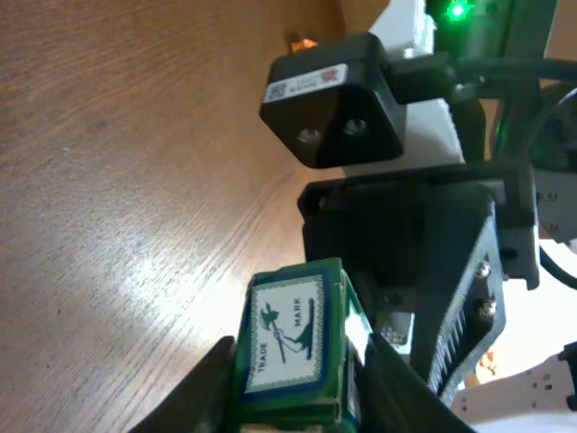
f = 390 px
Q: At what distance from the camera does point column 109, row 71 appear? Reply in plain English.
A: Measured from the camera, point column 109, row 71 is 10.6 inches away.
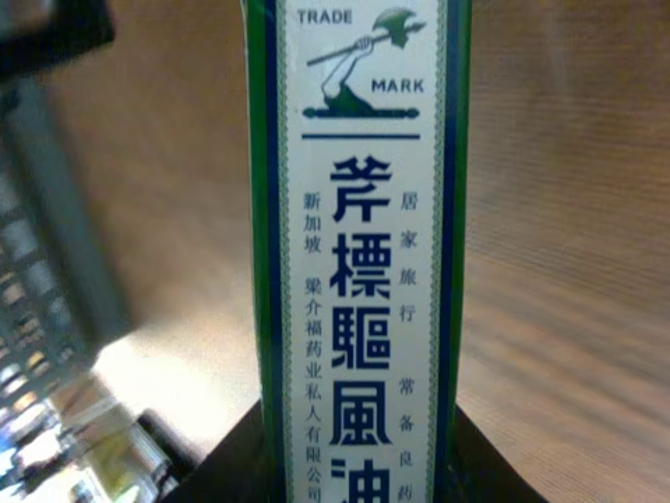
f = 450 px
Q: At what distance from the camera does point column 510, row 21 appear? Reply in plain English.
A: Measured from the camera, point column 510, row 21 is 3.8 inches away.
